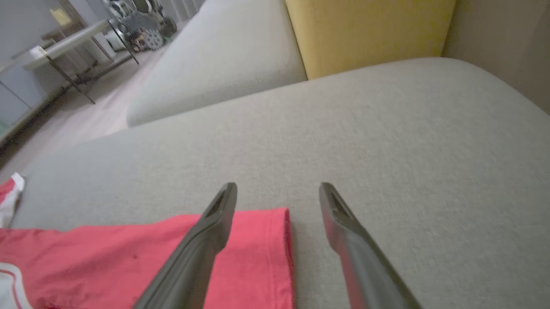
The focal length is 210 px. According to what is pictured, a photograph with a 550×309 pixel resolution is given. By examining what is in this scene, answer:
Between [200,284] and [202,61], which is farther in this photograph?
[202,61]

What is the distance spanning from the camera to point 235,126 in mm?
350

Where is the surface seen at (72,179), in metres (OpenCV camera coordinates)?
(-0.381, 0.013, 0.387)

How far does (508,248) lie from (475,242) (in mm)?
24

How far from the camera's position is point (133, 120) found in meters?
0.63

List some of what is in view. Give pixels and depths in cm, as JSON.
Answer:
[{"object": "red hem", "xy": [257, 249], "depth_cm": 18.7}, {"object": "yellow cushion", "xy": [365, 30], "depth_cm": 42.6}]

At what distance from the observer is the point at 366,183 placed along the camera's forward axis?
0.742 feet

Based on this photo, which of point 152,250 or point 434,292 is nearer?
point 434,292

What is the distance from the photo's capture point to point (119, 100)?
5.537ft

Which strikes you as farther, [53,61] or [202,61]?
[53,61]

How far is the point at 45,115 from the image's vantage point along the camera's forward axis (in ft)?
6.75

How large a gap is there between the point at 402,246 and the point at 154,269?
236mm

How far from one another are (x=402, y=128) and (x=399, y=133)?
0.43 inches

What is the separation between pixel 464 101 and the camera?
0.890 feet

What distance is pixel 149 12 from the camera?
229.9 cm

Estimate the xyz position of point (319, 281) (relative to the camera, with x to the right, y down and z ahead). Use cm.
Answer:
(3.9, 9.5, 18.5)

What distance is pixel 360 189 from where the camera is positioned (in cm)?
22.4

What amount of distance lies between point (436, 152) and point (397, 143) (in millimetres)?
40
